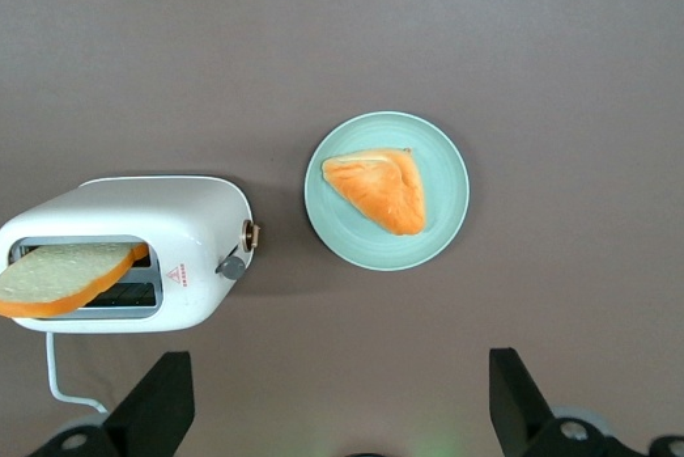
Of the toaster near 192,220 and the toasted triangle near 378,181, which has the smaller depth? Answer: toaster
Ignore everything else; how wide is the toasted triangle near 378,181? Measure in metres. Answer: 0.095
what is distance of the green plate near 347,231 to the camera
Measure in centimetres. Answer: 63.8
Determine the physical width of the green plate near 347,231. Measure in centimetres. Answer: 19.9
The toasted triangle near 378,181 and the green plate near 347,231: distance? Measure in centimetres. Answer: 9.3
